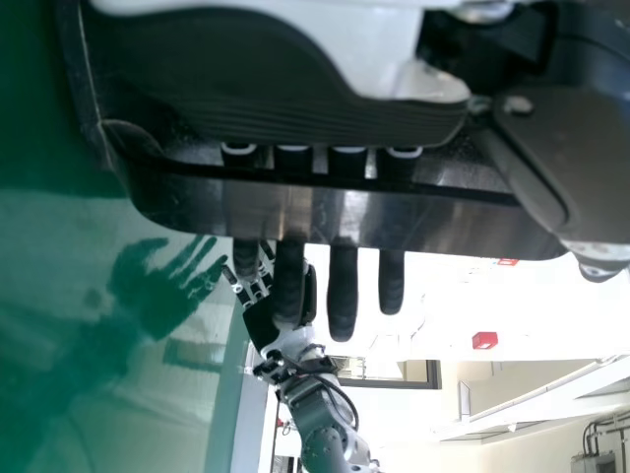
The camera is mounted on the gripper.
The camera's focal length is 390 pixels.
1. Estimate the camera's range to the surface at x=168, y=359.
28.4cm or so.
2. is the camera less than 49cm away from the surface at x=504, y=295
No.
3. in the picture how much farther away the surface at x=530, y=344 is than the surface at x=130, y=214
That's about 99.1cm.
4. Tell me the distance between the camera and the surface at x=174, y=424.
Depth: 29.5cm.
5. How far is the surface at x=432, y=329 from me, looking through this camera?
Looks like 117.2cm.
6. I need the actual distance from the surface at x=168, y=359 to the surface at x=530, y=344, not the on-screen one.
About 128.9cm apart.
